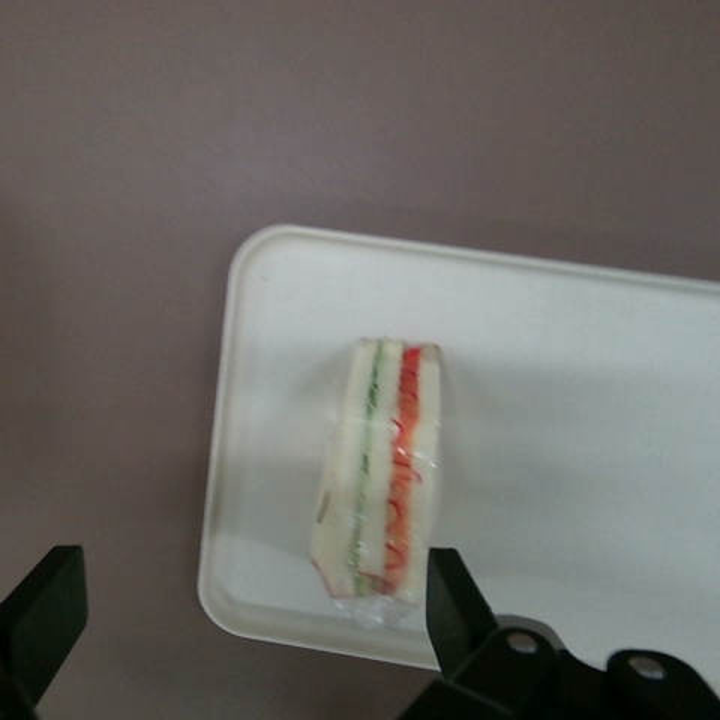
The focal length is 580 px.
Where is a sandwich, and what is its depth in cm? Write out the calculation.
Position in the image: (383, 467)
Edge pixels: (359, 614), (399, 341)
Apparent span = √((399 - 359)² + (614 - 341)²) = 276 px
Actual span ≈ 15.0 cm
Distance from the camera = focal length × actual span / apparent span = 580 × 15.0 / 276 = 31.5 cm
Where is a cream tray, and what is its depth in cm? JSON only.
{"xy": [600, 407], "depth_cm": 34.1}
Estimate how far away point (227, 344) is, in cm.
34.5
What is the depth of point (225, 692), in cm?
40.4
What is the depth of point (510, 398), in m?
0.34
